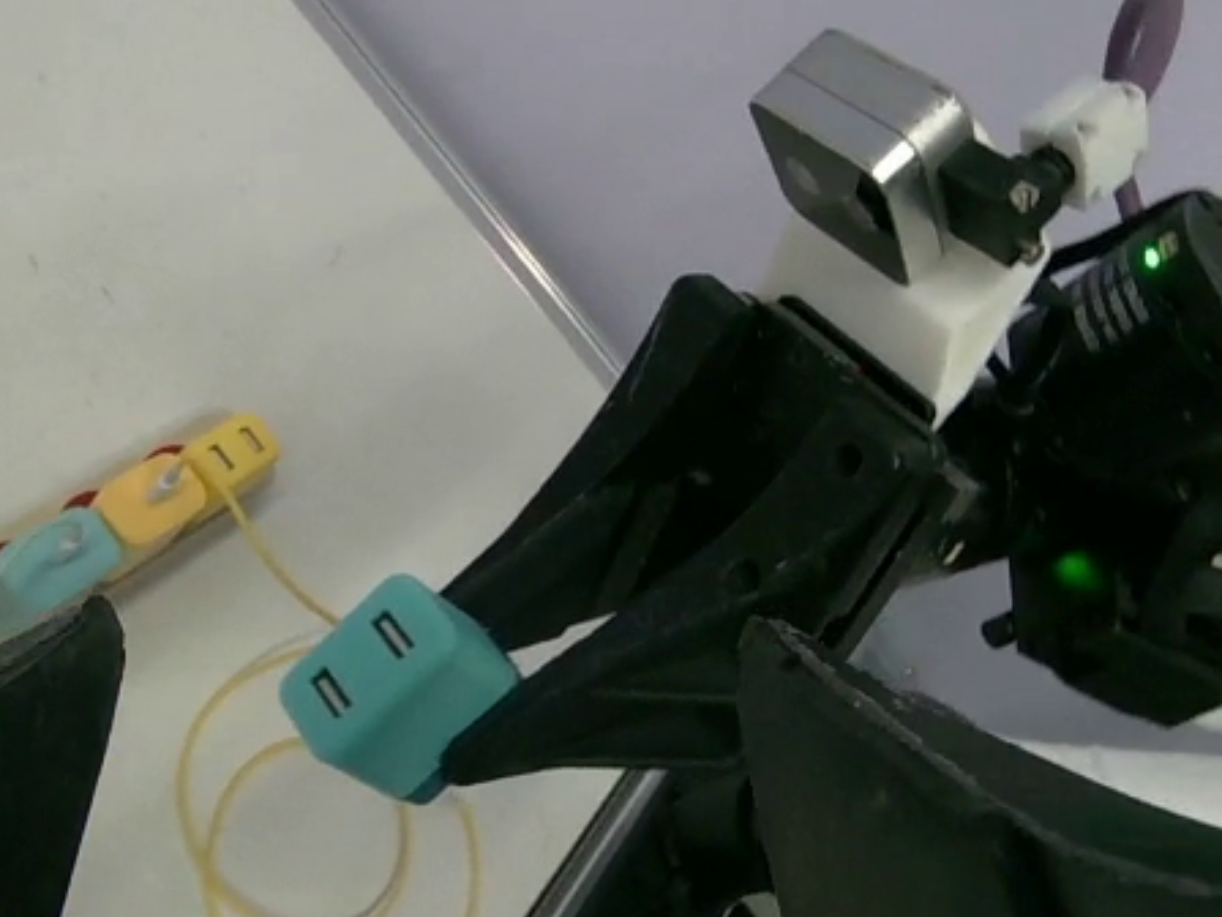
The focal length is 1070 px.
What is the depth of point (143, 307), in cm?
54.8
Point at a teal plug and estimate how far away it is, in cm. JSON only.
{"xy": [405, 672], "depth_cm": 22.4}
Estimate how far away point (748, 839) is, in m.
0.54
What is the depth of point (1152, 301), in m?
0.25
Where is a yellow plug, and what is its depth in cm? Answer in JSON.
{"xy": [156, 495], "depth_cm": 41.3}
